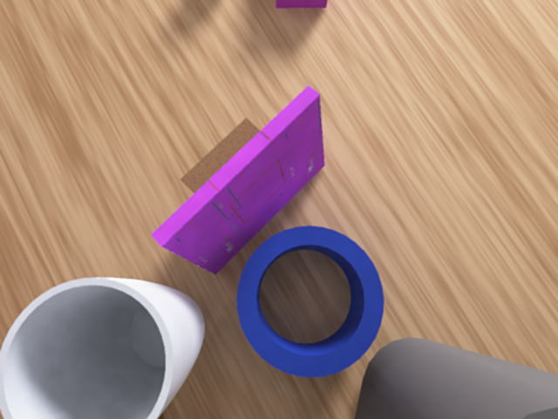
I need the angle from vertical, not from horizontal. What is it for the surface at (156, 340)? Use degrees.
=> 90 degrees.
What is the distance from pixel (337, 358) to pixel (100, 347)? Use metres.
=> 0.164m.
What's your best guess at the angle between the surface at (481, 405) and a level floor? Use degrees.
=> 90 degrees.
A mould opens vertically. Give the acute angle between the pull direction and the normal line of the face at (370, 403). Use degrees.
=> 90 degrees.
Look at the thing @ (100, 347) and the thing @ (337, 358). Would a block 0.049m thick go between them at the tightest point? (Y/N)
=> N.
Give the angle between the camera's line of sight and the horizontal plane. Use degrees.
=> 79 degrees.
